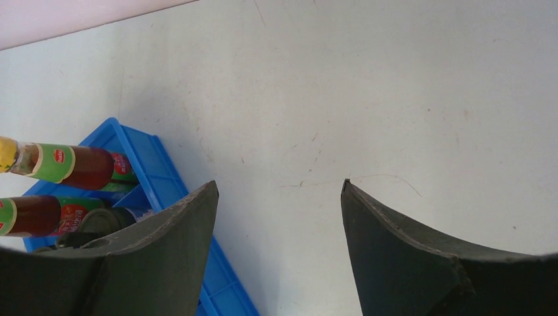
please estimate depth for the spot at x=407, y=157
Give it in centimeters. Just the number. 33
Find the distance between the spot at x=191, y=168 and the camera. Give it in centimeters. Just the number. 41
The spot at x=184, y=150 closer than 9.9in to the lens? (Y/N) N
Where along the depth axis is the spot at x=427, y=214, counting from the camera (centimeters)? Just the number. 32
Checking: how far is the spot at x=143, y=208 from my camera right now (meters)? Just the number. 0.37
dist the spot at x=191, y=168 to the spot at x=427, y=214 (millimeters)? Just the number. 313
